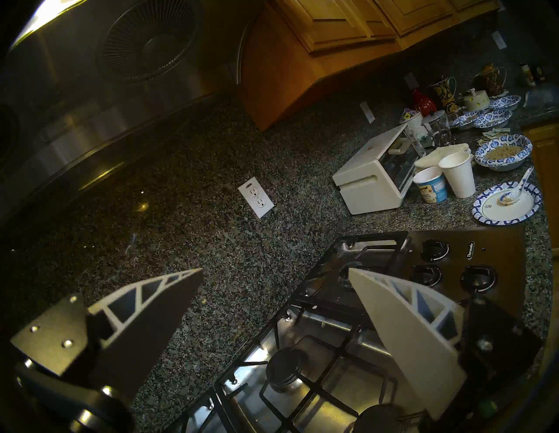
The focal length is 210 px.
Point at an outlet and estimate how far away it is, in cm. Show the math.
Pixel: (251, 190)
Opposite edges: (245, 182), (267, 212)
Size in pixels = √((267 - 245)² + (212 - 182)²) = 37 px
True size ≈ 11.2 cm
Distance from the camera = focal length · true size / size in pixels = 210 · 11.2 / 37 = 63.6 cm
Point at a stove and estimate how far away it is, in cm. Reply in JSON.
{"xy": [319, 370], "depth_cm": 36.1}
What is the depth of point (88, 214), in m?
0.42
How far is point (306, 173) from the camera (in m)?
0.76
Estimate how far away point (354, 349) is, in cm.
36.5
